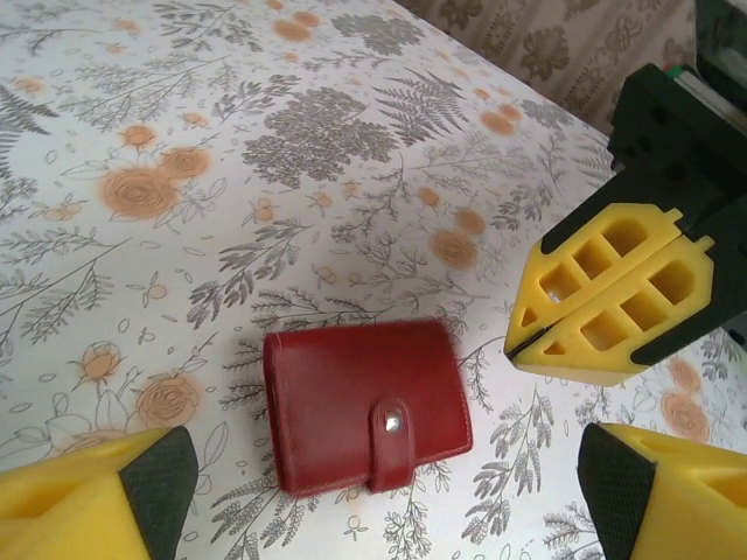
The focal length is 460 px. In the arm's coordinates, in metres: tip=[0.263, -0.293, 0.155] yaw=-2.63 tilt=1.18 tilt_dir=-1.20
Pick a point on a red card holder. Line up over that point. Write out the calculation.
Red card holder: pixel (367, 403)
Spot straight below the gripper: below the picture
Error right in the picture ≈ 0.025 m
Error up in the picture ≈ 0.061 m
Picture right, in the arm's axes = (cos(yaw), sin(yaw)) = (cos(-2.63), sin(-2.63)) = (-0.872, -0.490)
Picture up, in the arm's axes = (-sin(yaw), cos(yaw)) = (0.490, -0.872)
Move = error right * picture right + error up * picture up = 0.025 * (-0.872, -0.490) + 0.061 * (0.490, -0.872) = (0.008, -0.065) m
Target = tip + move = (0.263, -0.293) + (0.008, -0.065) = (0.271, -0.358) m
Length of the move = sqrt(0.008^2 + (-0.065)^2) = 0.065 m
Already lined up (within 0.02 m)? 0.065 >= 0.02, so no
